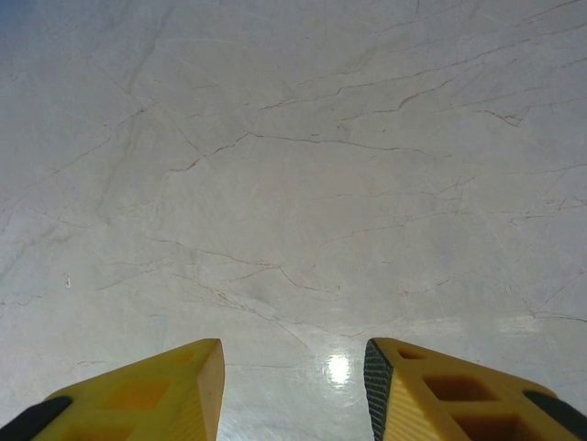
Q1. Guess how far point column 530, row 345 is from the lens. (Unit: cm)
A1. 19.0 cm

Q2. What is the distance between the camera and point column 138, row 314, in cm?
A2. 27.7 cm

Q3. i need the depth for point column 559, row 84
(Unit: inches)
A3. 6.7 in

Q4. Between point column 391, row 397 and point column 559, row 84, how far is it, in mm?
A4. 176 mm

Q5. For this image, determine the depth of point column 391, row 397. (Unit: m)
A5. 0.073 m

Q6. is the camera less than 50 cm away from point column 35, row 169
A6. yep

